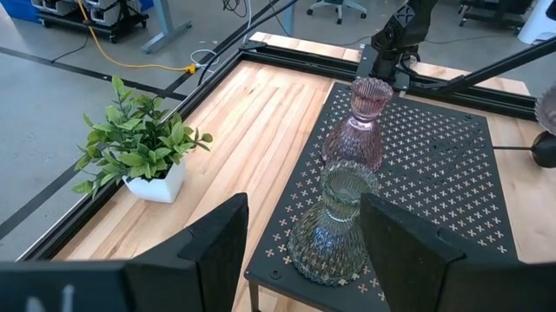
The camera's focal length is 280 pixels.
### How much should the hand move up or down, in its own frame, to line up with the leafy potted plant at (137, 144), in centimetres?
The up/down move of the end effector in its own frame that lines it up with the leafy potted plant at (137, 144) is 4.7 centimetres down.

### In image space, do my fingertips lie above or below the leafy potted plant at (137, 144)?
In the 2D image, the fingertips are below the leafy potted plant at (137, 144).

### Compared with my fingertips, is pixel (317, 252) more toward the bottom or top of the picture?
Pixel (317, 252) is nearer the bottom of the picture than the fingertips.

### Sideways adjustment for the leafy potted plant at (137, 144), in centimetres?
Centering the tool tip on the leafy potted plant at (137, 144) calls for a sideways translation of 18.9 centimetres to the left.

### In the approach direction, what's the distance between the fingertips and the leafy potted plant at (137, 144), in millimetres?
Along the tool axis, the leafy potted plant at (137, 144) sits beyond the tool tip by 236 millimetres.

